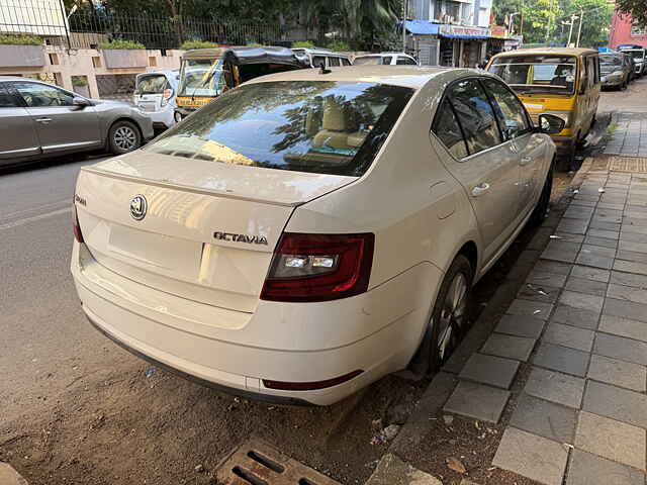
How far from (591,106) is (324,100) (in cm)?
859

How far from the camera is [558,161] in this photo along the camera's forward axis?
26.4 feet

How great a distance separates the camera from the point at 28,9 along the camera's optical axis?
15047 millimetres

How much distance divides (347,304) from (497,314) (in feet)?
6.30

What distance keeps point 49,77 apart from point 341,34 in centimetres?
1670

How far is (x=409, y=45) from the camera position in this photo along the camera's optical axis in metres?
33.6

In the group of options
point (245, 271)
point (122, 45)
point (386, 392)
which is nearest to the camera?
point (245, 271)

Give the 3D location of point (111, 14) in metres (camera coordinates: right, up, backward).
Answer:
(-8.16, 8.78, -19.31)

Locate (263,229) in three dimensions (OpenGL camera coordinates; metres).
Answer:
(-0.23, 0.05, -1.89)

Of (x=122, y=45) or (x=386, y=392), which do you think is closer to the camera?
(x=386, y=392)

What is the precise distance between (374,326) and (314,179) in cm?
67

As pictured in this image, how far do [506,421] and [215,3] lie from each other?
24.3 meters

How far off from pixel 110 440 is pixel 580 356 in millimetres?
2615

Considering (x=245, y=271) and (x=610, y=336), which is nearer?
(x=245, y=271)

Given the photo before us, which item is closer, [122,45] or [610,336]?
[610,336]

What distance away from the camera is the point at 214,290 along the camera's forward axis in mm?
2043

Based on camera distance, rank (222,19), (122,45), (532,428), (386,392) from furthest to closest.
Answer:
(222,19), (122,45), (386,392), (532,428)

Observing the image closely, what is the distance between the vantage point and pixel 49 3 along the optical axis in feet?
50.6

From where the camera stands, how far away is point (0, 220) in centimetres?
570

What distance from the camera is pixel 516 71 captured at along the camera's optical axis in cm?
847

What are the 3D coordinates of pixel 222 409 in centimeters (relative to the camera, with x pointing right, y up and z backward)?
(-55, -91, -272)

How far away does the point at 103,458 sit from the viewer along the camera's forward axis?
240cm

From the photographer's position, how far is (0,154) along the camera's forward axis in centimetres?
811
